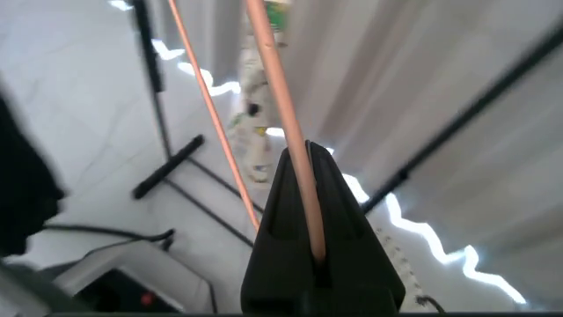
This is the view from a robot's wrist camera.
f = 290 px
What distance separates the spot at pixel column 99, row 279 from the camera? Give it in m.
0.785 m

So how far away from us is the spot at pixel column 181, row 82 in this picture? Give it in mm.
1485 mm

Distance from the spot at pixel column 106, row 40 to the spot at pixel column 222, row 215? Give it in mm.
1197 mm

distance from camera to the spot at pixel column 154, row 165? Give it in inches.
49.8 in

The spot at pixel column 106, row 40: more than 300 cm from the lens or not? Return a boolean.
false

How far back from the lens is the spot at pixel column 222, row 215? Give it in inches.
47.3 in

